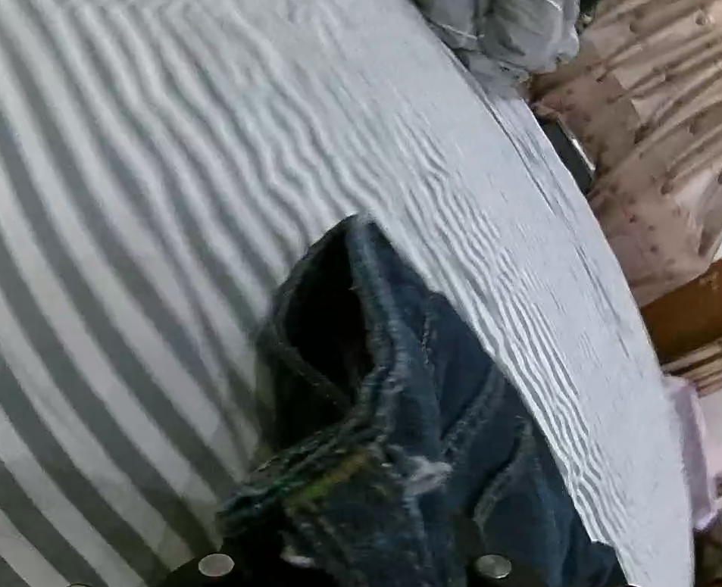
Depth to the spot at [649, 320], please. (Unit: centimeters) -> 318.5 centimeters
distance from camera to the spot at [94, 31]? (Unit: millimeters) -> 157 millimeters
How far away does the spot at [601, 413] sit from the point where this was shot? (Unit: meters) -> 0.466 meters
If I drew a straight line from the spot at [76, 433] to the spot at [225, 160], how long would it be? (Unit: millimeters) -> 127 millimeters
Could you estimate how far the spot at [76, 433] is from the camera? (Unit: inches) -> 3.9 inches
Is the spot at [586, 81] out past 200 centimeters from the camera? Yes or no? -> Yes
